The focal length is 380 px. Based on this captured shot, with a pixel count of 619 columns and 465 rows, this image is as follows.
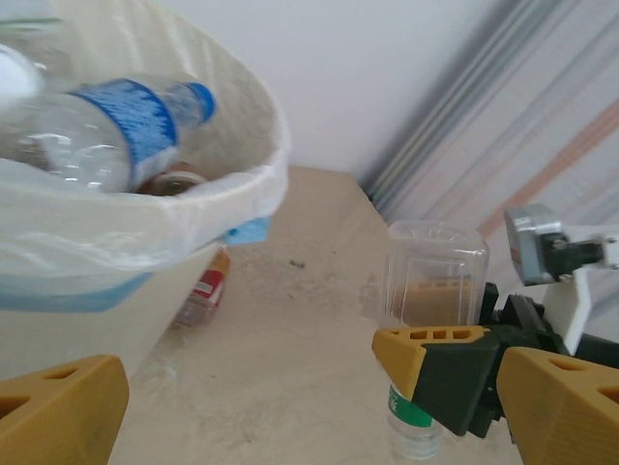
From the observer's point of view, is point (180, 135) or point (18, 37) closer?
point (180, 135)

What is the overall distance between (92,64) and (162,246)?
0.838 ft

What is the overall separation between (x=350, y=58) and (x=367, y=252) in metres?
0.38

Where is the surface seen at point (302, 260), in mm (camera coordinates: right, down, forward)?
(-6, 52, 655)

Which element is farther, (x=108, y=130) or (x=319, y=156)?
(x=319, y=156)

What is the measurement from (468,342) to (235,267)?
0.41 m

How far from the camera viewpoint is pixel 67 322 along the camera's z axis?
205 millimetres

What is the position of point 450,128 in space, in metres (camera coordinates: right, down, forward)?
(0.325, -0.228, 0.844)

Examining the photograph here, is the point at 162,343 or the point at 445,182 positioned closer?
the point at 162,343

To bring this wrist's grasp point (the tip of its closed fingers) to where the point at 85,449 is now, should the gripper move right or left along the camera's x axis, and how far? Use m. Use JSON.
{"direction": "left", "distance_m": 0.048}

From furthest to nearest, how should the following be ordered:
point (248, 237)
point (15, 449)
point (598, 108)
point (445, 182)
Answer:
point (445, 182) > point (598, 108) > point (248, 237) > point (15, 449)

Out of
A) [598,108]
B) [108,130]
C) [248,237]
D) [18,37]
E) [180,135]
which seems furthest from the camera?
[598,108]

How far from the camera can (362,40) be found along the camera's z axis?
2.261ft

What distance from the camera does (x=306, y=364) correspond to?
0.51m

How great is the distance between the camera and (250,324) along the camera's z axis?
0.51m

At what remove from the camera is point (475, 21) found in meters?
0.77

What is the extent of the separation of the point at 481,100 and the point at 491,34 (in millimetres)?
132

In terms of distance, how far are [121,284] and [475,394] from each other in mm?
194

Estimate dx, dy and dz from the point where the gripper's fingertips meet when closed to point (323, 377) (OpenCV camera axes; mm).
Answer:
(24, 165, 416)

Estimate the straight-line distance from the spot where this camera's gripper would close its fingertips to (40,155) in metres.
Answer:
0.14

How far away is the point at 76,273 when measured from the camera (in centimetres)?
15.7

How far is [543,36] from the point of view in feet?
2.30

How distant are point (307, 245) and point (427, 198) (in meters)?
0.36

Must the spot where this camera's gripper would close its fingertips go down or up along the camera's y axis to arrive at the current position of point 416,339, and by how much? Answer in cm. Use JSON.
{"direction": "down", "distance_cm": 3.2}

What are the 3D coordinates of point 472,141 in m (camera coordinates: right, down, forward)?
(0.358, -0.189, 0.805)

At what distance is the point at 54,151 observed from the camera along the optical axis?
0.16m

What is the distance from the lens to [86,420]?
81 mm
